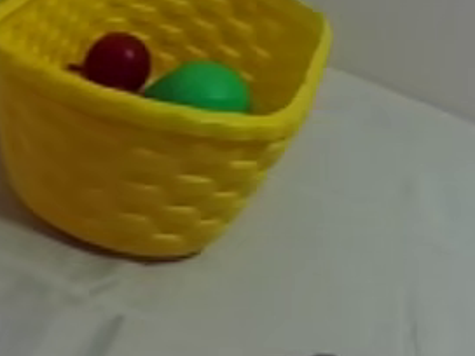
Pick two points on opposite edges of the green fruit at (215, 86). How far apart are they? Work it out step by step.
True size ≈ 6.2 cm
Opposite edges: (155, 80), (249, 90)
Apparent size = √((249 - 155)² + (90 - 80)²) = 95 px
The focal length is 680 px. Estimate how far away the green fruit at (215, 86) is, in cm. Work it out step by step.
Depth = focal length · true size / apparent size = 680 · 6.2 / 95 = 44.4 cm
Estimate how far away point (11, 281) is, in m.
0.34
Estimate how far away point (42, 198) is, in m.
0.35
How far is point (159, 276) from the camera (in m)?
0.37
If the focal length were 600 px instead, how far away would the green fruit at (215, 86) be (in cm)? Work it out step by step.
Depth = focal length · true size / apparent size = 600 · 6.2 / 95 = 39.2 cm
